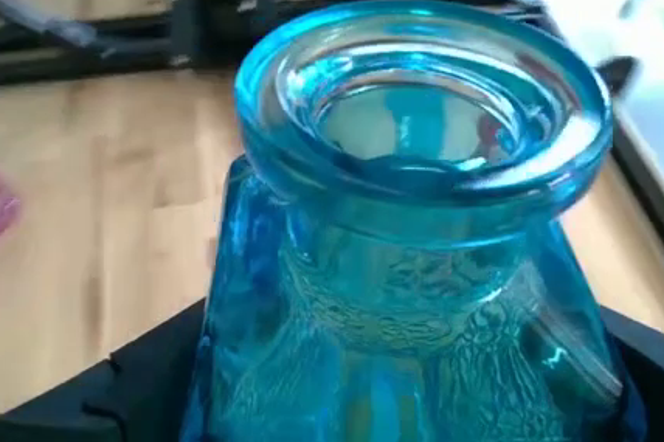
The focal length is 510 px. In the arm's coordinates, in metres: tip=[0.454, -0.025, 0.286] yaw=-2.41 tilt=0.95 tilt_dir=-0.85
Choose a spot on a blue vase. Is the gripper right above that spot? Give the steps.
Blue vase: at (408, 335)
Spot straight below the gripper: (386, 313)
Error right in the image ≈ -0.001 m
Error up in the image ≈ -0.018 m
Image right, in the arm's axes = (cos(yaw), sin(yaw)) = (cos(-2.41), sin(-2.41)) = (-0.744, -0.668)
Image up, in the arm's axes = (-sin(yaw), cos(yaw)) = (0.668, -0.744)
Move = error right · image right + error up · image up = -0.001 · (-0.744, -0.668) + (-0.018) · (0.668, -0.744) = (-0.011, 0.014) m
Target = tip + move = (0.454, -0.025) + (-0.011, 0.014) = (0.443, -0.011) m
Length of the move = √((-0.011)² + 0.014²) = 0.018 m
Lined up (within 0.02 m)? 0.018 < 0.02, so yes
